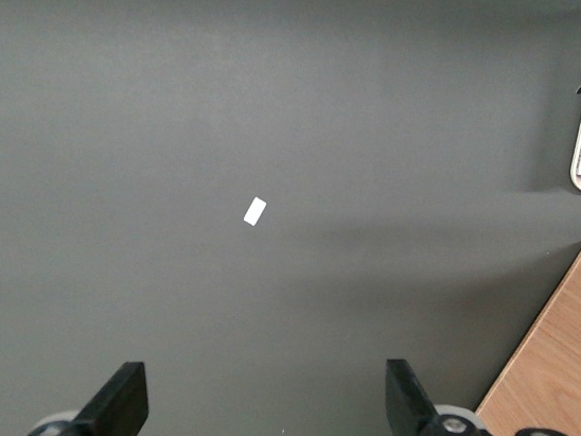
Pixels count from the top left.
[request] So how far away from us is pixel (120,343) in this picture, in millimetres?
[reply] 609 mm
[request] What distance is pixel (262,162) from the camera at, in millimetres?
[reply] 548 mm
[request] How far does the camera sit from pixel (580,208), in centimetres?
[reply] 55.6 cm
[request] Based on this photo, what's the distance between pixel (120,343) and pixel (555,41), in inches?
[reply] 28.0 in
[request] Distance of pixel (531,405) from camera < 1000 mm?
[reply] Yes
